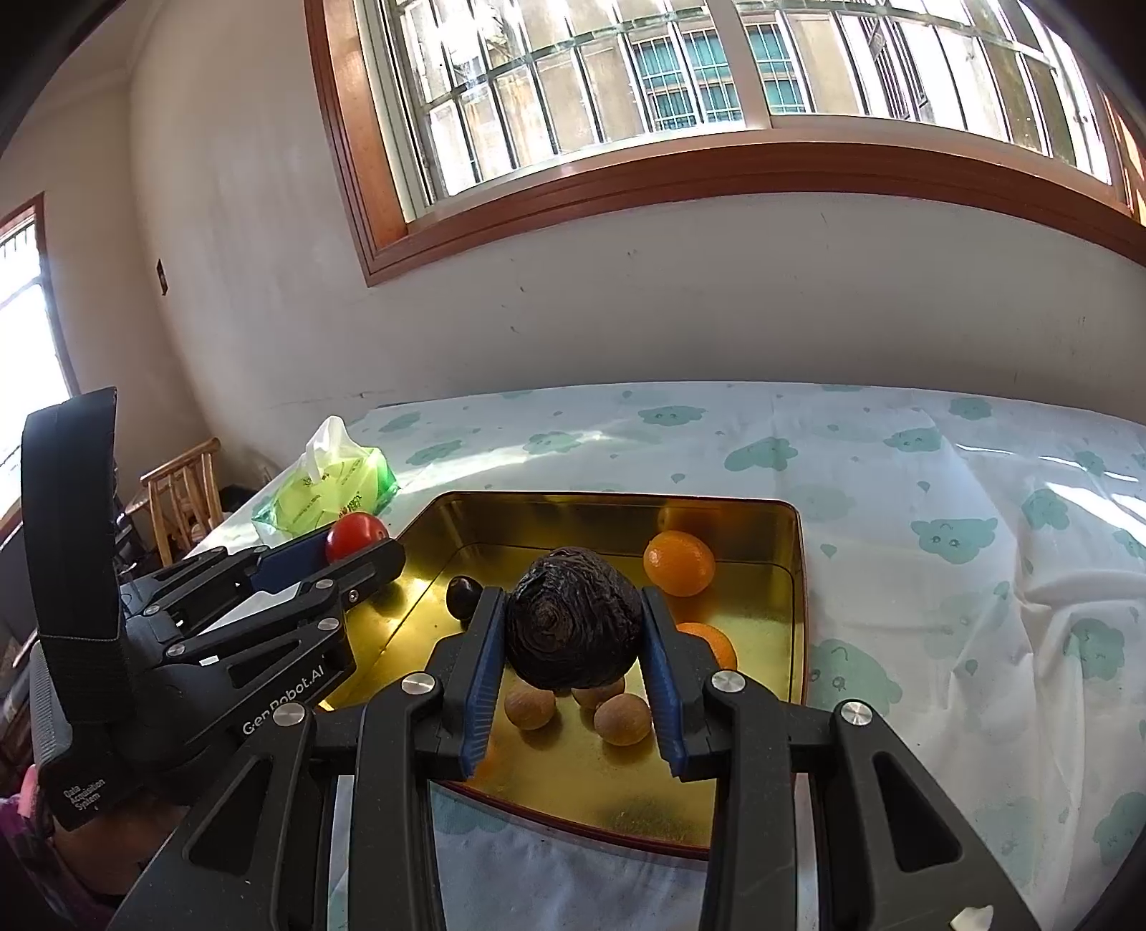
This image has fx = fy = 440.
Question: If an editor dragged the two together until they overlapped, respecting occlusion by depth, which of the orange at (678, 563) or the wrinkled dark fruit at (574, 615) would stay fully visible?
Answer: The wrinkled dark fruit

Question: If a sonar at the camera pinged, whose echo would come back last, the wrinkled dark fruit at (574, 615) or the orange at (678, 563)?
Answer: The orange

